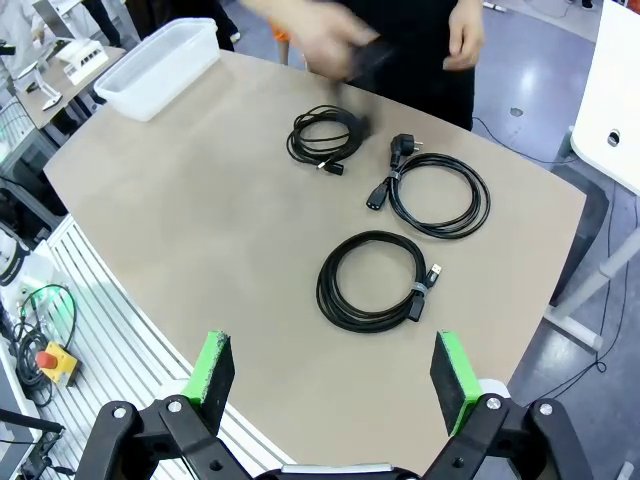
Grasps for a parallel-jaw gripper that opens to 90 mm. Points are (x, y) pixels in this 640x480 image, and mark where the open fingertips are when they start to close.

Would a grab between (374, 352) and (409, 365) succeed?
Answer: No

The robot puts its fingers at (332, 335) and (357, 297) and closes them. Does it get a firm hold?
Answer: Yes

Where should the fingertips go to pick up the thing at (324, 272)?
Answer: [[308, 289], [348, 286]]

